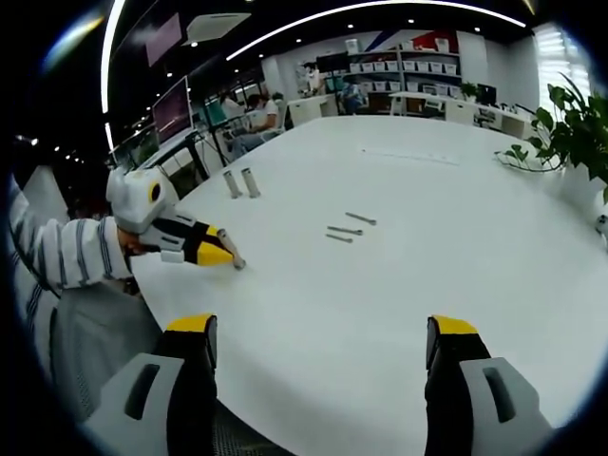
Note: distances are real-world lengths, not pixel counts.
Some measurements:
As the crow flies, the point at <384, 100> to the point at <154, 199> is 533.3 centimetres.
Relative to the camera, the point at <384, 100> is deeper than the point at <178, 301> by 376.5 centimetres.
The point at <154, 199> has a depth from the camera of 18.8 centimetres.
